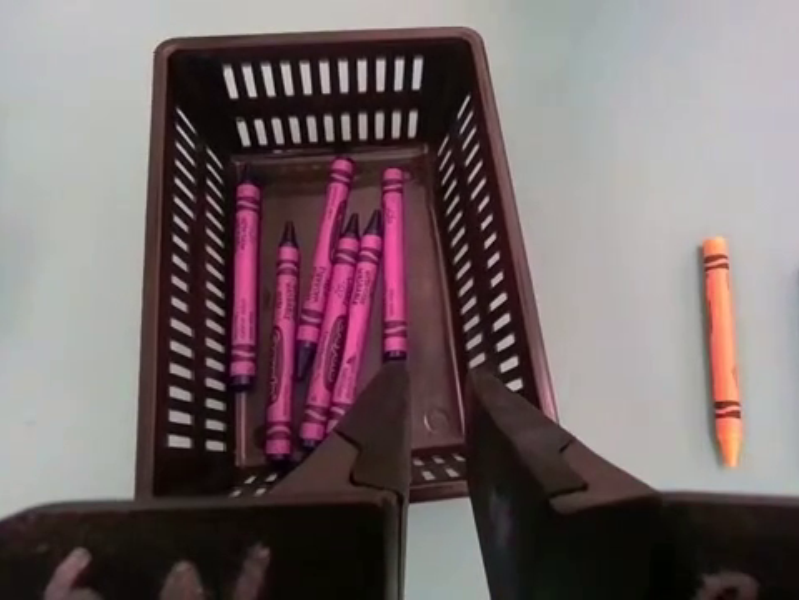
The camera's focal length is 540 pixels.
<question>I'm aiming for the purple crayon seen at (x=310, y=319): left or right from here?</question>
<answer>Left.</answer>
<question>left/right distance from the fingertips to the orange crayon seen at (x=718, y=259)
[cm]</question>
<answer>12.3 centimetres to the right.</answer>
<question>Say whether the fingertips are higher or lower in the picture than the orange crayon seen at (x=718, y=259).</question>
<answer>Lower.</answer>
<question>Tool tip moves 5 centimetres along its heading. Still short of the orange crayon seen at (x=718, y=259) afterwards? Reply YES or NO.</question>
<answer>YES.</answer>
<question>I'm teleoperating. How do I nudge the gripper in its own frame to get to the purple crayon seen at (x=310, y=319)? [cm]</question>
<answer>4.1 centimetres to the left / 2.1 centimetres down / 9.0 centimetres forward.</answer>
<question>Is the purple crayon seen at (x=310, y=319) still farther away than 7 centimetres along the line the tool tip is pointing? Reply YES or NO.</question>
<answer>YES.</answer>
